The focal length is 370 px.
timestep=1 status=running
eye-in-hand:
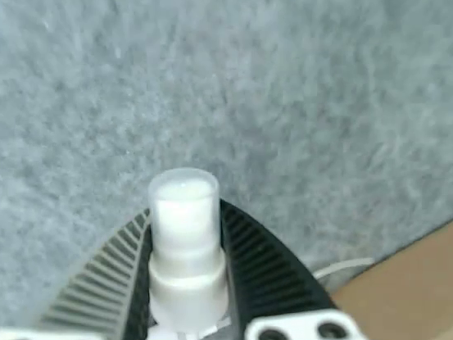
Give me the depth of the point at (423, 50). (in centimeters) 14.8 cm
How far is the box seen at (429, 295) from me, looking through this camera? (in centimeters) 16.2 cm
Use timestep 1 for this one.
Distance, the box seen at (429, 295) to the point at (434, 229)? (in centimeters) 3.6 cm
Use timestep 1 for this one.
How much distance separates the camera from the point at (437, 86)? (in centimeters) 15.4 cm
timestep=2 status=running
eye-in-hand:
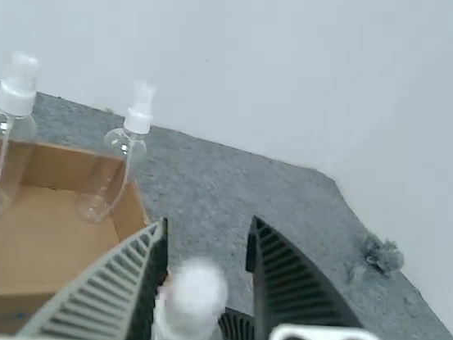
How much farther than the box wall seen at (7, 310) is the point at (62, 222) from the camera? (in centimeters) 12.7 cm
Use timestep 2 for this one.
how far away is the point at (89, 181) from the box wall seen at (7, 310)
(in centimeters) 18.5 cm
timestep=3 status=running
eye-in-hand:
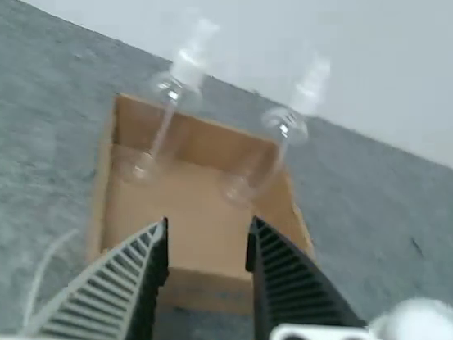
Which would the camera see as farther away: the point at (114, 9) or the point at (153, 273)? the point at (114, 9)
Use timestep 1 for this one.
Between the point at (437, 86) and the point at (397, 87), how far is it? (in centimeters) 1.6 cm
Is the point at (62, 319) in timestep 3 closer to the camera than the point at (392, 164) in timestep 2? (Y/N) Y
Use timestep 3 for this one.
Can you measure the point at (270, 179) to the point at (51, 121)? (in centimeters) 23.6 cm
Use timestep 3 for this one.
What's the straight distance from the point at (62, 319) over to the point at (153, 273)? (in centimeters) 3.2 cm
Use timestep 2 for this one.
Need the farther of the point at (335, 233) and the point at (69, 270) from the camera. the point at (335, 233)
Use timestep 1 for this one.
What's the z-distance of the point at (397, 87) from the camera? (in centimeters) 15.3 cm
